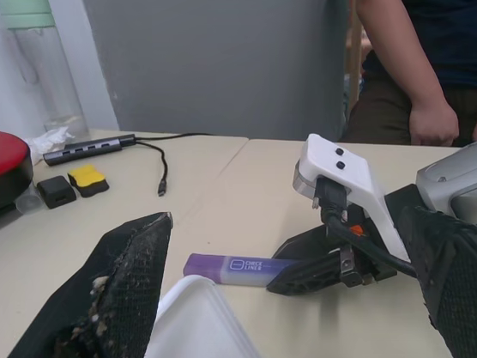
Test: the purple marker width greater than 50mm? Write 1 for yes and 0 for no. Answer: 0
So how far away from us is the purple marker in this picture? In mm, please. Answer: 291mm
